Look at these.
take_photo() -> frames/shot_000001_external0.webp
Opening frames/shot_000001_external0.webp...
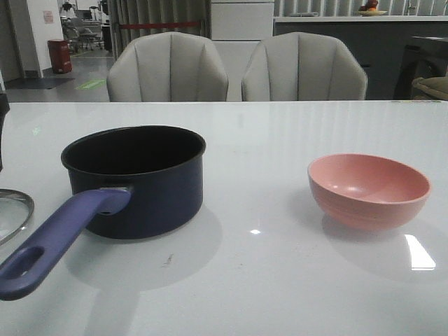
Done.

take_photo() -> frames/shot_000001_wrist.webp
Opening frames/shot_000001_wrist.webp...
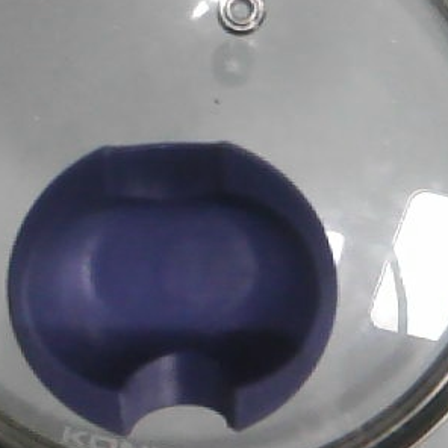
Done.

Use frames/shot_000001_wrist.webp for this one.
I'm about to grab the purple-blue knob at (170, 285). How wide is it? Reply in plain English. Something like 61 mm.
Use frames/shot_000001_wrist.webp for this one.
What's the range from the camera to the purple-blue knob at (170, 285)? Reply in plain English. I'd estimate 146 mm.
